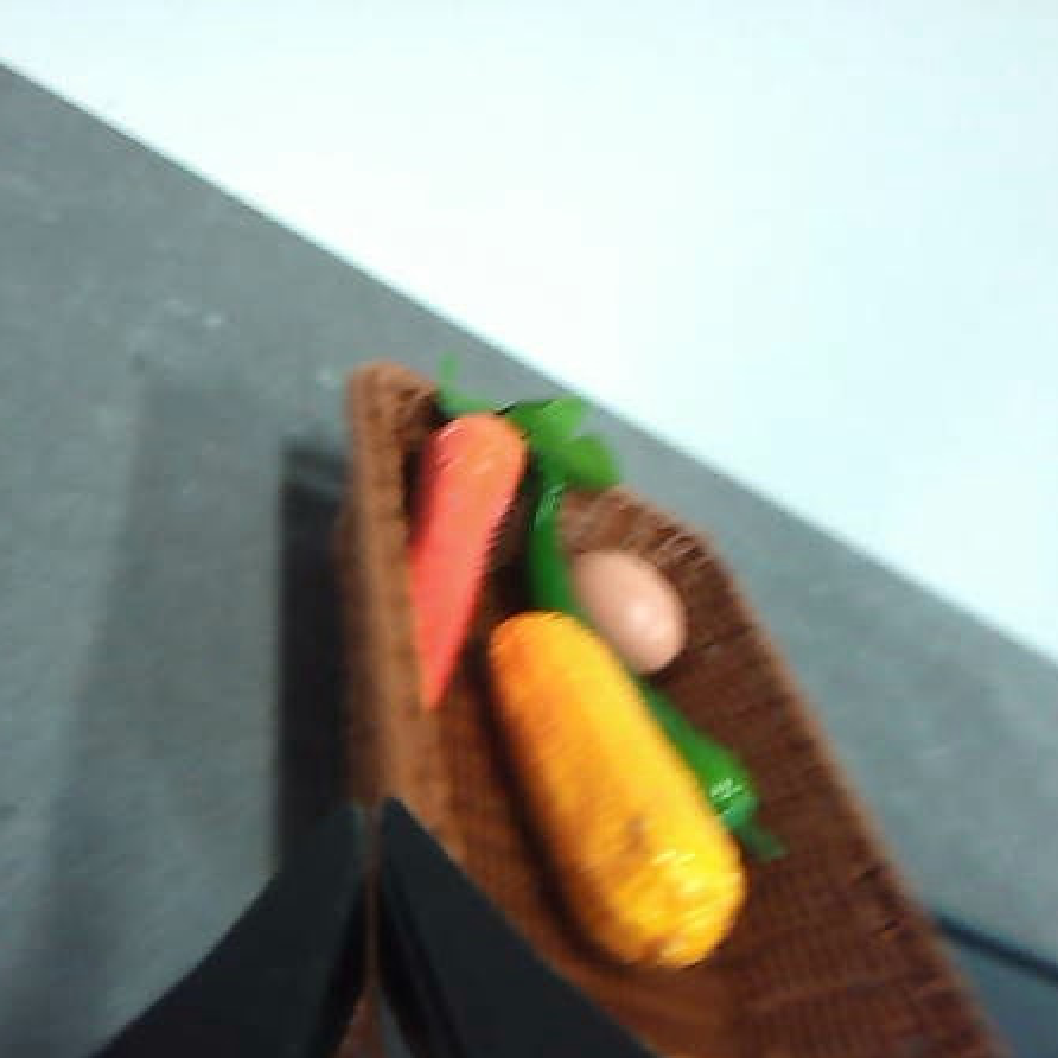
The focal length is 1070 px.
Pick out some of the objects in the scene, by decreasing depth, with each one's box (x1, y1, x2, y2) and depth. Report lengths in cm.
- green toy chili pepper: [527, 455, 591, 624], 42.7 cm
- red toy carrot: [408, 413, 527, 709], 39.8 cm
- green toy chili pepper: [638, 681, 785, 861], 36.5 cm
- yellow-orange toy vegetable: [489, 612, 745, 968], 29.4 cm

